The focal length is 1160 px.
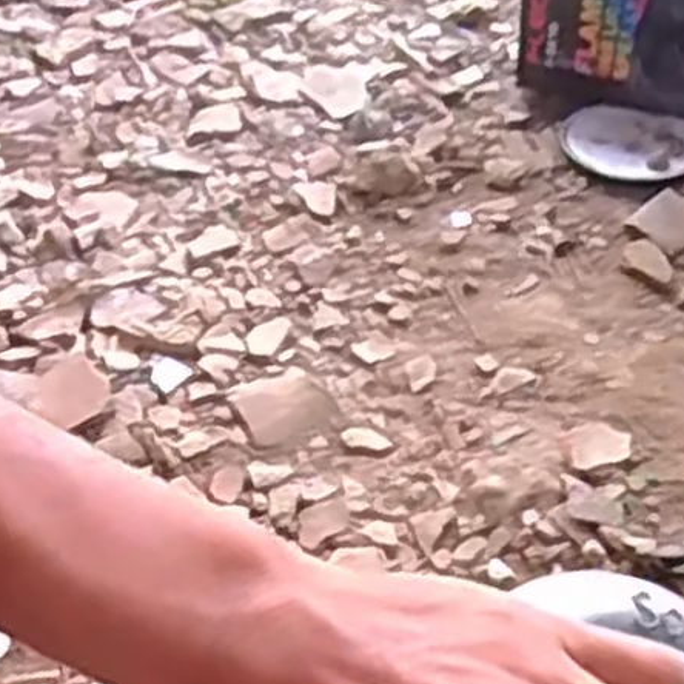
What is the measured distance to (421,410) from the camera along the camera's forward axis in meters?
0.927

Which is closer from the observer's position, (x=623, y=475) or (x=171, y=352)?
(x=623, y=475)

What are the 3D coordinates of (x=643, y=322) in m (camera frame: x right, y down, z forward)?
(0.243, -0.014, 0.975)

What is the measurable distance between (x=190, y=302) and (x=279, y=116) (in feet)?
0.963

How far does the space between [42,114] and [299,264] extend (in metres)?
0.373

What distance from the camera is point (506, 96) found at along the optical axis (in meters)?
1.245

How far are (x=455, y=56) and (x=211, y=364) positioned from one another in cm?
54.4

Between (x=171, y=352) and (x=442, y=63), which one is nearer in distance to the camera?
(x=171, y=352)

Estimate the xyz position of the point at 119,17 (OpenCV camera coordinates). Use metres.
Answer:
(-0.264, -0.381, 1.381)

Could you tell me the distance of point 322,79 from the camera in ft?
4.156

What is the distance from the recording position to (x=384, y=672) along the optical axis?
26.6 cm

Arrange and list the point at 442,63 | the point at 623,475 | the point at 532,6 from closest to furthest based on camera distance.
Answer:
the point at 623,475
the point at 532,6
the point at 442,63

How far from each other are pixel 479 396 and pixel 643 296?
0.567 ft

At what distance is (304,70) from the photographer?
128.4 cm

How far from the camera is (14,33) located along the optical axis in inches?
53.97

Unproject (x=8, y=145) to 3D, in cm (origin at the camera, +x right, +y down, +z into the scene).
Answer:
(-34.3, -20.1, 118.4)

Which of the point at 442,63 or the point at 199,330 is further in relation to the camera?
the point at 442,63

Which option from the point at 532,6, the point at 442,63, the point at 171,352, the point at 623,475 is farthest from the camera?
the point at 442,63

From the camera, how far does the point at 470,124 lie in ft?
3.968

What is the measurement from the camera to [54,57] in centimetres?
130.9

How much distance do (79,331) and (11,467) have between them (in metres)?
0.689

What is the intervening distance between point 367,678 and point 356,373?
691mm

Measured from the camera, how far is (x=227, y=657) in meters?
0.276
